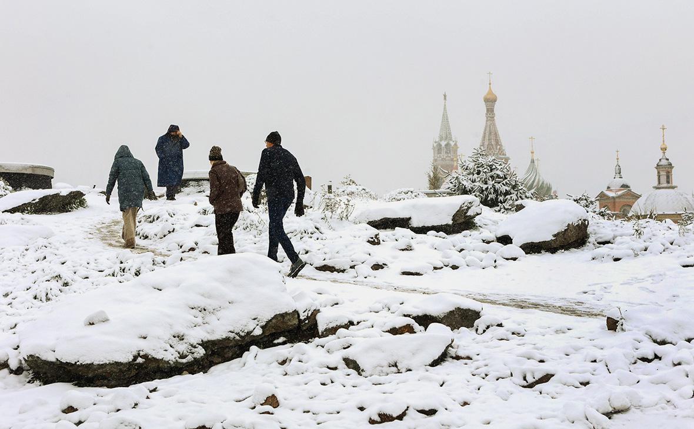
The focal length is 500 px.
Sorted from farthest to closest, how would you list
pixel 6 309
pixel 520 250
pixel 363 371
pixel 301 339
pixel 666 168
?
1. pixel 666 168
2. pixel 520 250
3. pixel 6 309
4. pixel 301 339
5. pixel 363 371

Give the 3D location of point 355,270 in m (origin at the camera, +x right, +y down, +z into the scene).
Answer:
(0.14, 0.94, 8.34)

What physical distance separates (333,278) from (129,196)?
4374mm

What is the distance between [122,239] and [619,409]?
32.2 ft

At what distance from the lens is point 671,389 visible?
3660 millimetres

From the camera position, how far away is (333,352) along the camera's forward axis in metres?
4.66

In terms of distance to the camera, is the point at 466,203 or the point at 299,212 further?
the point at 466,203

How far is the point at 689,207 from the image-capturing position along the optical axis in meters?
55.3

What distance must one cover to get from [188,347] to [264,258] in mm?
1447

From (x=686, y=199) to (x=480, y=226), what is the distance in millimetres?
57429

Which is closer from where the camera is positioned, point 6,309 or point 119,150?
point 6,309

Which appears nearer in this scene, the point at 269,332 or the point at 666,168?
the point at 269,332

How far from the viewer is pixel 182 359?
4359 mm

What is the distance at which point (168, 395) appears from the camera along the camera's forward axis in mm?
3924

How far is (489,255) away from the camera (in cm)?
895

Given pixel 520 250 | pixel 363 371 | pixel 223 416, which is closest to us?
pixel 223 416

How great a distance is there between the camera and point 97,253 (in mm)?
8648

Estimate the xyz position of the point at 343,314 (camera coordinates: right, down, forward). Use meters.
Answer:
(-0.03, 1.03, 5.20)

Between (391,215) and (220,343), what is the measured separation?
6842mm

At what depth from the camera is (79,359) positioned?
4004 mm

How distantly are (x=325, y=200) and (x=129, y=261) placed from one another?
205 inches

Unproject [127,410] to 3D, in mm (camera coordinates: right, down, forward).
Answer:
(-1577, 1409, 3621)

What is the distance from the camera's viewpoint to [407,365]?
429 cm
